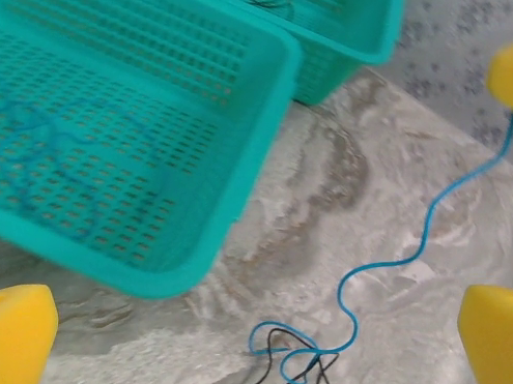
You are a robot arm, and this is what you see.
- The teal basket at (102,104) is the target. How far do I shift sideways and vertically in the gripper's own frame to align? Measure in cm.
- 15cm left / 5cm down
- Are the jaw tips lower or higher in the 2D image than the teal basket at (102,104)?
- lower
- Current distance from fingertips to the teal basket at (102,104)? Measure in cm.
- 34cm
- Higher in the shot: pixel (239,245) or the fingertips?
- pixel (239,245)
